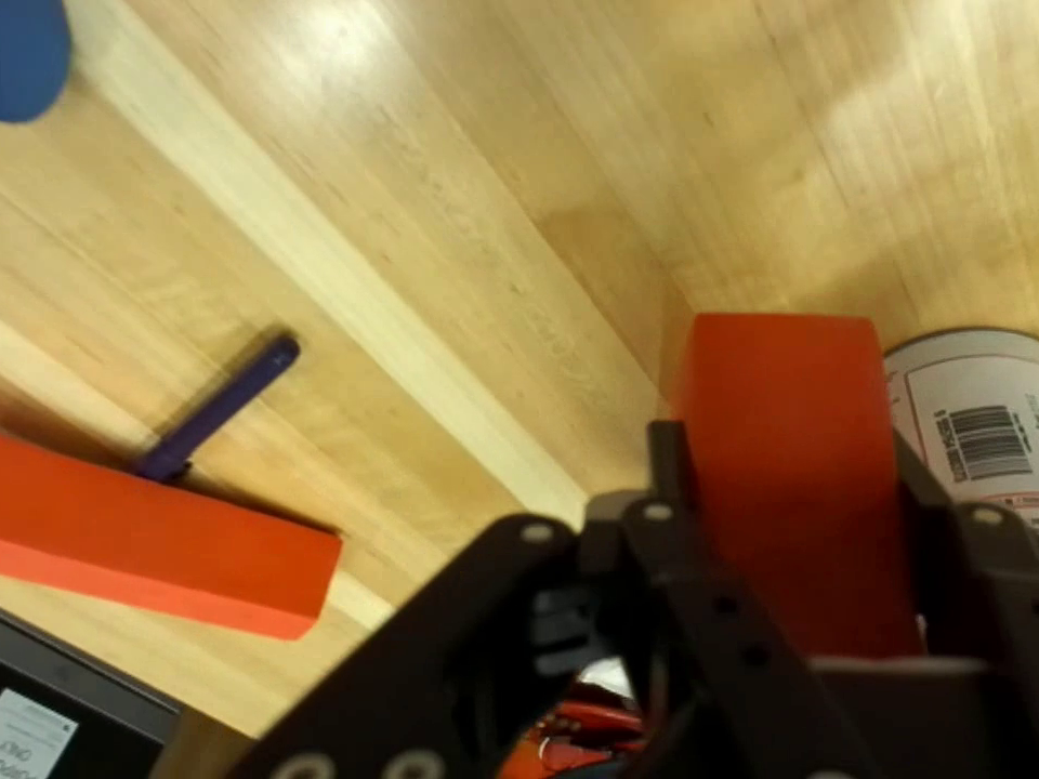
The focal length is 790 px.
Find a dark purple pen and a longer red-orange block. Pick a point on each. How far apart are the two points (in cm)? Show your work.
Dark purple pen: at (222, 407), depth ≈ 27.5 cm
Longer red-orange block: at (136, 530), depth ≈ 28.6 cm
Difference across the image ≈ 5.8 cm
Depth difference = 28.6 − 27.5 = 1.1 cm
Straight-line distance = √(difference across the image² + depth difference²) = √(5.8² + 1.1²) = 5.9 cm
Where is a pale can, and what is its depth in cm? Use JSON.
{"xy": [1005, 426], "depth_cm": 21.0}
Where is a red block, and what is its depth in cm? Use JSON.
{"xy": [807, 530], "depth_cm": 13.9}
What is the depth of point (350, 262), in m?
0.237
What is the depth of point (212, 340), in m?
0.265
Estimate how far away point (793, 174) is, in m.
0.205
